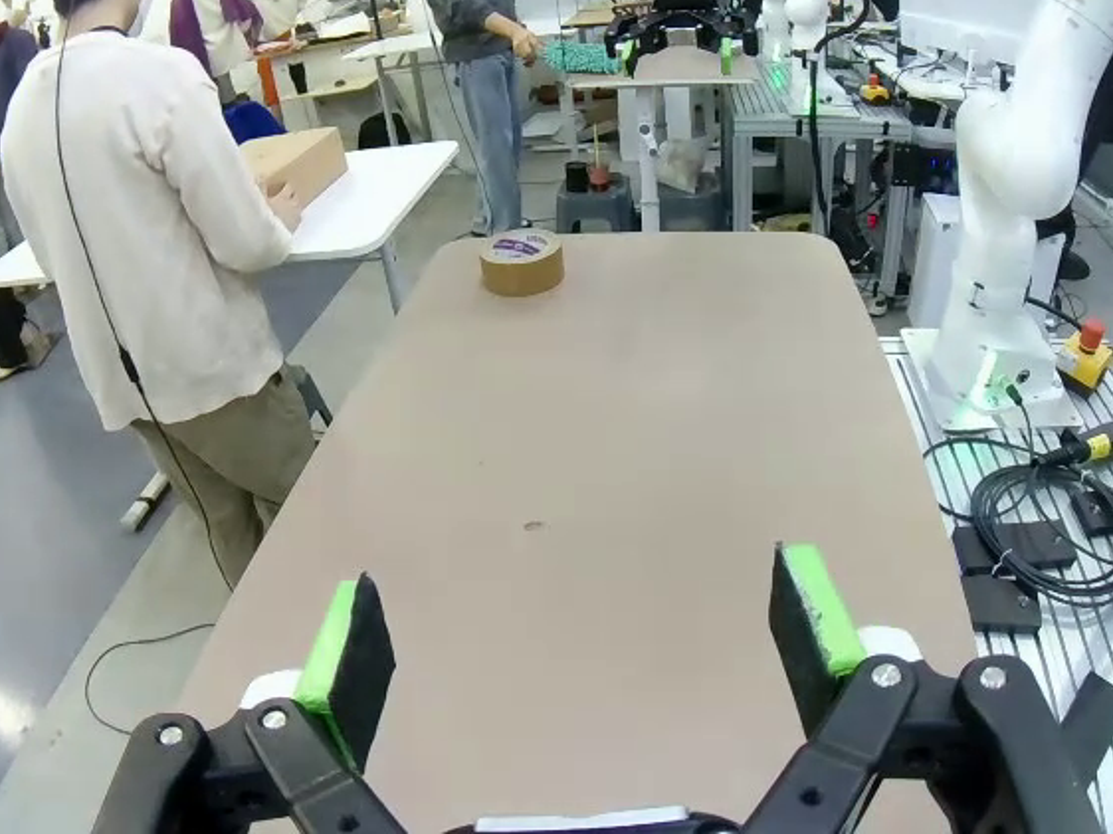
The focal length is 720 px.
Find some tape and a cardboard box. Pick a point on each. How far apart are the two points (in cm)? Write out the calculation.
Tape: at (525, 262), depth ~ 90.9 cm
Cardboard box: at (296, 167), depth ~ 135.5 cm
Gap across the image ~ 51.7 cm
Depth gap = 135.5 - 90.9 = 44.6 cm
Straight-line distance = sqrt(gap across the image**2 + depth gap**2) = sqrt(51.7**2 + 44.6**2) = 68.3 cm
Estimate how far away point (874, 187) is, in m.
2.328
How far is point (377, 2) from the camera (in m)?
4.499
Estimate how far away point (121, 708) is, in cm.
141.3
